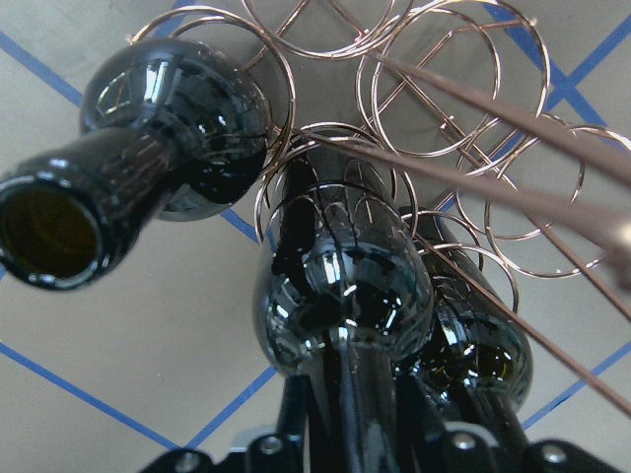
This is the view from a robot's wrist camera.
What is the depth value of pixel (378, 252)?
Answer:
It's about 6.6 in away.
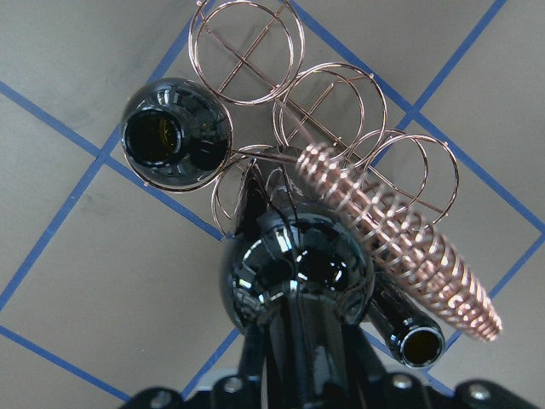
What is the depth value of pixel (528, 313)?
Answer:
It's about 19.8 in away.
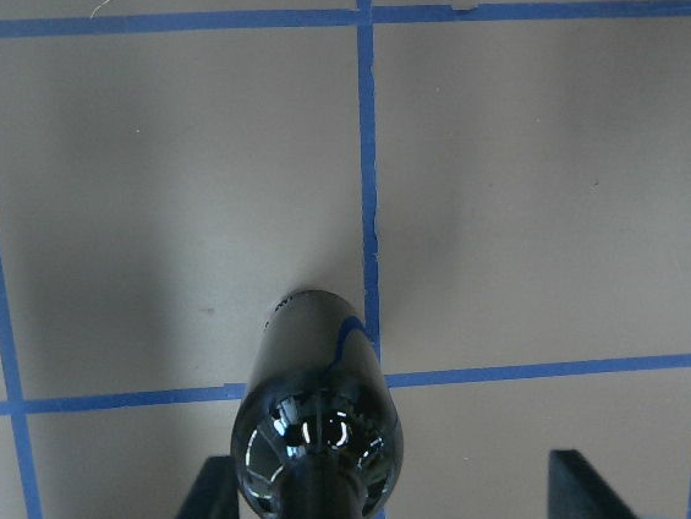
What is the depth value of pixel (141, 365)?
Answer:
It's about 14.9 in away.
